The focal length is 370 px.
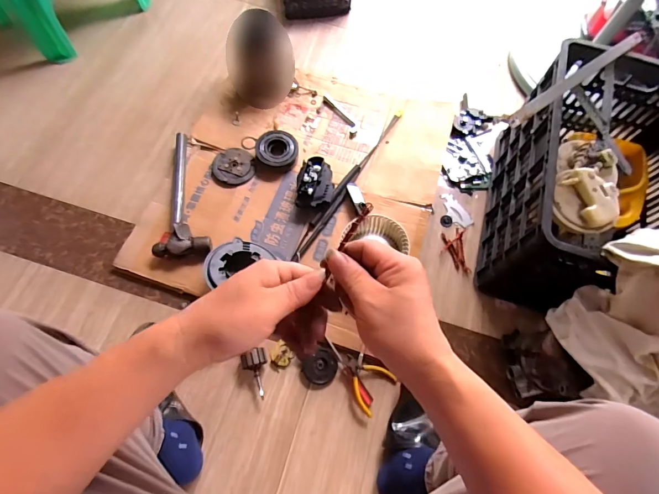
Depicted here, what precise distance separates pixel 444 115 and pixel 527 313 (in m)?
0.534

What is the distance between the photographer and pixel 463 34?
3.882ft

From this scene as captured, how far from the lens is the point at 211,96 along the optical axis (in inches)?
39.65

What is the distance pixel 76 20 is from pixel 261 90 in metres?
0.587

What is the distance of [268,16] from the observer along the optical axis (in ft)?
3.075

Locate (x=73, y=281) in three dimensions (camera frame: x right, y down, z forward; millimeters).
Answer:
(-562, 76, 805)

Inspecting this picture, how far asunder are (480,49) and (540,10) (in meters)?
0.232

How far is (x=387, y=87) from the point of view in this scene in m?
1.036

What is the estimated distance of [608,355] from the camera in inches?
22.27

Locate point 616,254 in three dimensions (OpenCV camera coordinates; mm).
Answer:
(422, 11, 539)

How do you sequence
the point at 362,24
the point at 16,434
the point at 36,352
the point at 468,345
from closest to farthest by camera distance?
the point at 16,434 → the point at 36,352 → the point at 468,345 → the point at 362,24

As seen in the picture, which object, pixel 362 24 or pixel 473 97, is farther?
pixel 362 24

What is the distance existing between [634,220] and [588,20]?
2.296ft

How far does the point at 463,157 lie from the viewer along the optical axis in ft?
3.135

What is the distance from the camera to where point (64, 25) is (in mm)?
1029

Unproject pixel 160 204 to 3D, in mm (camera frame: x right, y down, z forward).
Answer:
(-392, -100, 852)

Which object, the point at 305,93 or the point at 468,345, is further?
the point at 305,93

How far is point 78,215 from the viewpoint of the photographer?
87.4cm

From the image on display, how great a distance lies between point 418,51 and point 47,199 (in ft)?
3.651

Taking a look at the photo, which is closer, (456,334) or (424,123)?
(456,334)

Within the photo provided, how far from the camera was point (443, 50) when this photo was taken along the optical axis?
115.1 centimetres

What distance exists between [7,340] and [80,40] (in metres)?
1.130

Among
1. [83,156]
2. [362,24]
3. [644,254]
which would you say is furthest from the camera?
[362,24]
